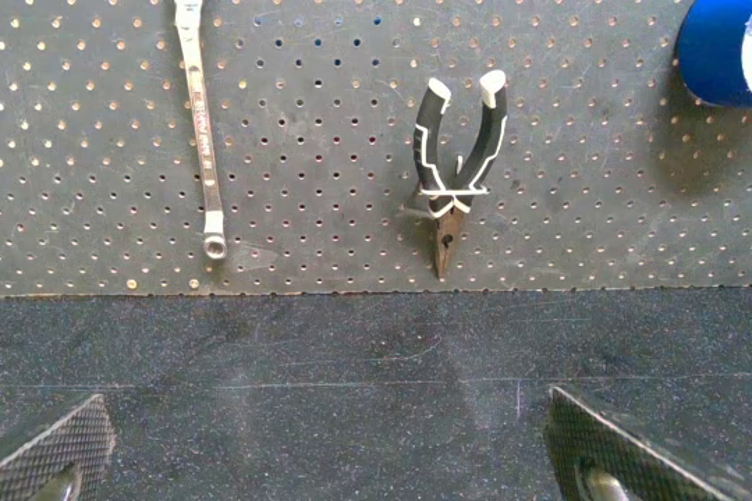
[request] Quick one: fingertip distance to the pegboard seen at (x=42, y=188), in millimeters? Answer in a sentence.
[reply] From the end effector fingertips to the pegboard seen at (x=42, y=188) it is 327 millimeters.
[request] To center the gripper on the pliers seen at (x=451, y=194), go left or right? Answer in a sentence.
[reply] The pliers seen at (x=451, y=194) is positioned to the gripper's right.
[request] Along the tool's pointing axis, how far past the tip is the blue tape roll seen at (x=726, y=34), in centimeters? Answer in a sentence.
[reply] The approach depth from the fingertips to the blue tape roll seen at (x=726, y=34) is about 24.9 centimeters.
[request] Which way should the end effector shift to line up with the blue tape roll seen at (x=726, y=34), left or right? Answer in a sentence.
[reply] To bring the tool in line with the blue tape roll seen at (x=726, y=34), nudge it right.
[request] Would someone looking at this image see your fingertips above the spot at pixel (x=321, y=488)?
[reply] Yes.
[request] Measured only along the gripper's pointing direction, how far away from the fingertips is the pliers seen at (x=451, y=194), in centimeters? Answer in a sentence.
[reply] The forward offset of the pliers seen at (x=451, y=194) from the gripper's fingertips along the gripper's axis is 22.9 centimeters.
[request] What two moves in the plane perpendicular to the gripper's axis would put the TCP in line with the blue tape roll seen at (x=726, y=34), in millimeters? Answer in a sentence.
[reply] It's 233 millimeters to the right and 71 millimeters up in the gripper's frame.
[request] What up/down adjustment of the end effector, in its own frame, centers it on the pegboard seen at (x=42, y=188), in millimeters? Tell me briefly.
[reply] It's 34 millimeters down in the gripper's frame.
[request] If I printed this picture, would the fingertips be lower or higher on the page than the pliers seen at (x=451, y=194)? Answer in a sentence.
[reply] The fingertips are lower in the picture.
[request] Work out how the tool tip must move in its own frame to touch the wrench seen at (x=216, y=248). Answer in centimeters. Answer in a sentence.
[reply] Go 9.7 centimeters to the left, 8.6 centimeters down and 25.0 centimeters forward.
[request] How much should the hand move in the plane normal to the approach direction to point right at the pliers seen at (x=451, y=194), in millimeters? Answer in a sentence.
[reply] It's 78 millimeters to the right and 28 millimeters down in the gripper's frame.
